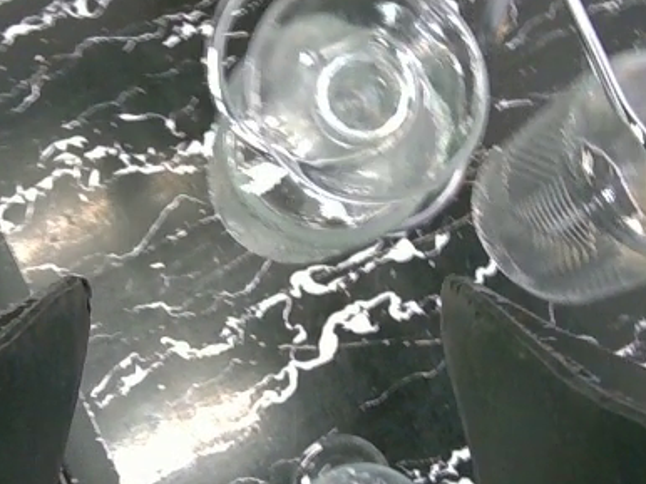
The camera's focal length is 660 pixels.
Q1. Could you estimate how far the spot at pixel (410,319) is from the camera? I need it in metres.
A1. 0.484 metres

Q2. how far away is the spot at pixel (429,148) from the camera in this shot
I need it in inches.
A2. 6.1 inches

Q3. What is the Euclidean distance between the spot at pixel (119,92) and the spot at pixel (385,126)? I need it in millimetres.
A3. 395 millimetres

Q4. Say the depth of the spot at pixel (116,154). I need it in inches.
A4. 19.3 inches

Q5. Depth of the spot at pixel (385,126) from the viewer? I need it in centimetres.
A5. 15.4 centimetres

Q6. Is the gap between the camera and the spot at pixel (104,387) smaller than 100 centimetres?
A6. yes

